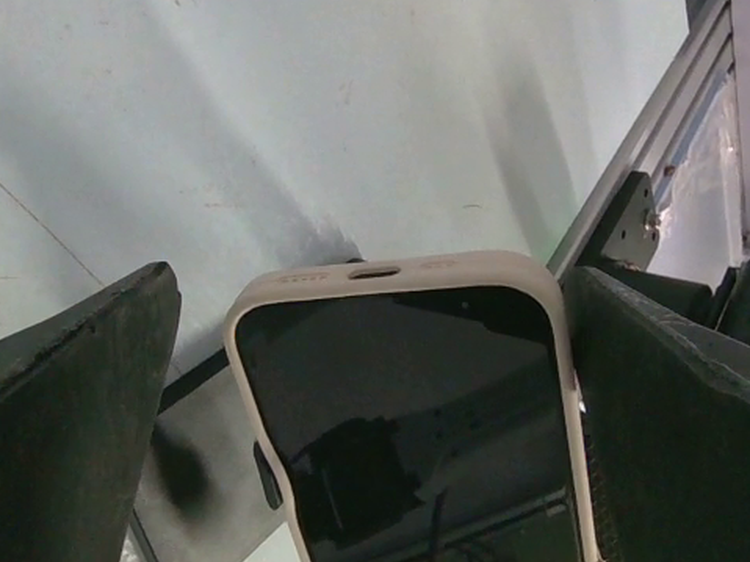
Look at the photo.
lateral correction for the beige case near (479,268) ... Right.
